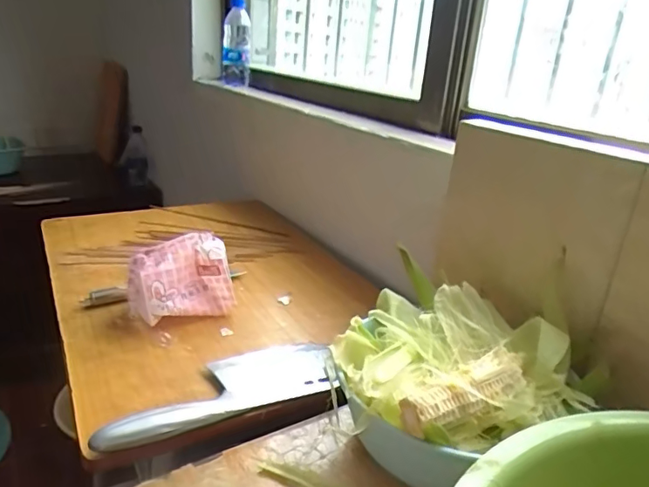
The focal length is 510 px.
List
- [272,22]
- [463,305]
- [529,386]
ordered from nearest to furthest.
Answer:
[529,386]
[463,305]
[272,22]

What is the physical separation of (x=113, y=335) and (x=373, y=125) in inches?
14.38

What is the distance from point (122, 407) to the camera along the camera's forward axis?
0.43 metres

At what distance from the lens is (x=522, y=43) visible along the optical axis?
0.79m

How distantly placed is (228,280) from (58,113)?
806mm

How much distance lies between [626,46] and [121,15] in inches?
26.24

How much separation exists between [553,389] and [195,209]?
0.57 meters

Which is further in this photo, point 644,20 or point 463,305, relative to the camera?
point 644,20

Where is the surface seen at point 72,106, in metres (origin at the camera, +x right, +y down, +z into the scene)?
(-0.533, -0.291, 1.087)

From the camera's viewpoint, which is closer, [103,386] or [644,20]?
[103,386]

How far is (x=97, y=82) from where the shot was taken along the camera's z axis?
96.3 centimetres

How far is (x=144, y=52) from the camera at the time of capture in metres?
0.83

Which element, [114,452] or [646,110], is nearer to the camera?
[114,452]

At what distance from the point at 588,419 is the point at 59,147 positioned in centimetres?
105.6

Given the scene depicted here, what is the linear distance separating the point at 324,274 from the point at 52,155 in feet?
2.31

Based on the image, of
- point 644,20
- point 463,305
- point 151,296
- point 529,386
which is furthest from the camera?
point 644,20

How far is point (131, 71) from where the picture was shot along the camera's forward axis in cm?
90.4

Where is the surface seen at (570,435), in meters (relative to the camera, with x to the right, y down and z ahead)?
(0.141, 0.110, 0.294)

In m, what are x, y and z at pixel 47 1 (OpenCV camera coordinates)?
(-0.346, -0.303, 0.642)

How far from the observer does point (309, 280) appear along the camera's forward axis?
645mm

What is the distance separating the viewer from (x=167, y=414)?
1.326 feet

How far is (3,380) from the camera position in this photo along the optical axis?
3.658 ft

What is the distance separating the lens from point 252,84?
0.73m
